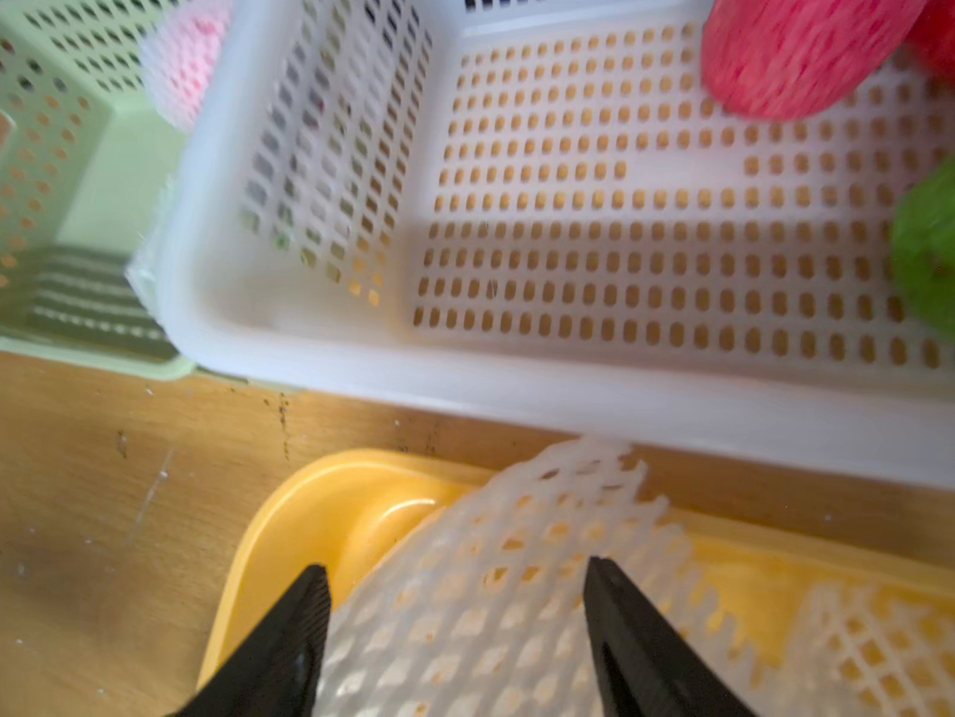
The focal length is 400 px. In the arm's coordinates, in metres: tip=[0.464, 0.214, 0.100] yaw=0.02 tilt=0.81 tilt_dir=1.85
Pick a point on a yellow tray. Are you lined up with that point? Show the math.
Yellow tray: at (336, 516)
Going straight down, the gripper lands at: (504, 542)
Gap right in the picture ≈ -0.066 m
Gap up in the picture ≈ 0.010 m
Picture right, in the arm's axes = (cos(yaw), sin(yaw)) = (cos(0.02), sin(0.02)) = (1.000, 0.020)
Picture up, in the arm's axes = (-sin(yaw), cos(yaw)) = (-0.020, 1.000)
Move = gap right · picture right + gap up · picture up = -0.066 · (1.000, 0.020) + 0.010 · (-0.020, 1.000) = (-0.066, 0.009) m
New position = tip + move = (0.464, 0.214) + (-0.066, 0.009) = (0.398, 0.223) m
Length of the move = √((-0.066)² + 0.009²) = 0.067 m
Lined up (within 0.02 m)? 0.067 ≥ 0.02, so no
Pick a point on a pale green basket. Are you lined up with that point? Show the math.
Pale green basket: at (10, 277)
Going straight down, the gripper lands at: (504, 542)
Gap right in the picture ≈ -0.355 m
Gap up in the picture ≈ 0.156 m
Picture right, in the arm's axes = (cos(yaw), sin(yaw)) = (cos(0.02), sin(0.02)) = (1.000, 0.020)
Picture up, in the arm's axes = (-sin(yaw), cos(yaw)) = (-0.020, 1.000)
Move = gap right · picture right + gap up · picture up = -0.355 · (1.000, 0.020) + 0.156 · (-0.020, 1.000) = (-0.358, 0.149) m
New position = tip + move = (0.464, 0.214) + (-0.358, 0.149) = (0.106, 0.363) m
Length of the move = √((-0.358)² + 0.149²) = 0.388 m
Lined up (within 0.02 m)? 0.388 ≥ 0.02, so no
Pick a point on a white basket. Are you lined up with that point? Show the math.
White basket: at (527, 242)
Going straight down, the gripper lands at: (504, 542)
Gap right in the picture ≈ 0.018 m
Gap up in the picture ≈ 0.134 m
Picture right, in the arm's axes = (cos(yaw), sin(yaw)) = (cos(0.02), sin(0.02)) = (1.000, 0.020)
Picture up, in the arm's axes = (-sin(yaw), cos(yaw)) = (-0.020, 1.000)
Move = gap right · picture right + gap up · picture up = 0.018 · (1.000, 0.020) + 0.134 · (-0.020, 1.000) = (0.015, 0.134) m
New position = tip + move = (0.464, 0.214) + (0.015, 0.134) = (0.479, 0.348) m
Length of the move = √(0.015² + 0.134²) = 0.135 m
Lined up (within 0.02 m)? 0.135 ≥ 0.02, so no
